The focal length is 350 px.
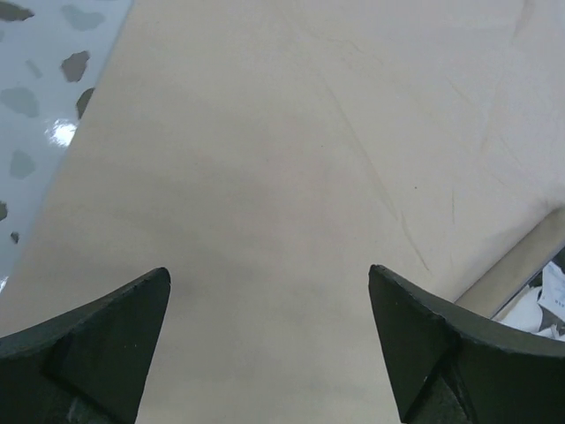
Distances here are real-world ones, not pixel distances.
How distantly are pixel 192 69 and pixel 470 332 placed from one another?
0.217 m

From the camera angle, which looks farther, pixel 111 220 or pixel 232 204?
pixel 232 204

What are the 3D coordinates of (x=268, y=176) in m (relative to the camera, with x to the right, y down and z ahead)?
(-0.014, -0.027, 0.242)

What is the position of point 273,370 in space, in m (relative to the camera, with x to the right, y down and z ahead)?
(-0.011, 0.110, 0.243)

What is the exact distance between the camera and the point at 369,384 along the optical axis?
0.273m

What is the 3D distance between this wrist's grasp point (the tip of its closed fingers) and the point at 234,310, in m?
0.098

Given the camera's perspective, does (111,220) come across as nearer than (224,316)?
Yes

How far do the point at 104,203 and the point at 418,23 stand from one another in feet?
0.945

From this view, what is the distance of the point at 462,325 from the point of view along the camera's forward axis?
82 millimetres

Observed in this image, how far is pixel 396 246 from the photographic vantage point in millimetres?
284

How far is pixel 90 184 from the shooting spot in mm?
201

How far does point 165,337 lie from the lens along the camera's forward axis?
217 millimetres

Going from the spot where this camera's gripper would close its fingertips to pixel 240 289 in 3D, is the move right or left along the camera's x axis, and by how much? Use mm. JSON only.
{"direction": "left", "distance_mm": 24}

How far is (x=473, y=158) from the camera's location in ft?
1.042

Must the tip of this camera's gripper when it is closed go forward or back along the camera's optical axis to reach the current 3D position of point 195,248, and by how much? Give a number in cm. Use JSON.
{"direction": "forward", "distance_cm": 7.5}

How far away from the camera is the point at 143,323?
0.118 meters

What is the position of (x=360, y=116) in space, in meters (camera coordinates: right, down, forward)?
(0.057, -0.078, 0.271)

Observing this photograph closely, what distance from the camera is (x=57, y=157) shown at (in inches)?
7.69

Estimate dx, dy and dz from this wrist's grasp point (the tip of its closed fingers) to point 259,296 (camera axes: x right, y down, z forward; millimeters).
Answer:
(-12, 32, 91)

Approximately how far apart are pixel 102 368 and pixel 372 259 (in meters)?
0.217

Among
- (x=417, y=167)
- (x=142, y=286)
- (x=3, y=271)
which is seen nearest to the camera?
(x=142, y=286)

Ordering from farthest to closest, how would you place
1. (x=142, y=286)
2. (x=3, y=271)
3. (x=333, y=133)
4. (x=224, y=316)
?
(x=333, y=133)
(x=224, y=316)
(x=3, y=271)
(x=142, y=286)

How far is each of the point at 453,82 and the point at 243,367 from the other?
298 millimetres

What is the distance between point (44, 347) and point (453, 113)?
33.3 cm

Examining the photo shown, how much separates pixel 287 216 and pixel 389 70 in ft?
0.497

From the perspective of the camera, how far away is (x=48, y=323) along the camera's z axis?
0.088 m

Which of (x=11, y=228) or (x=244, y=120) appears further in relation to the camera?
(x=244, y=120)
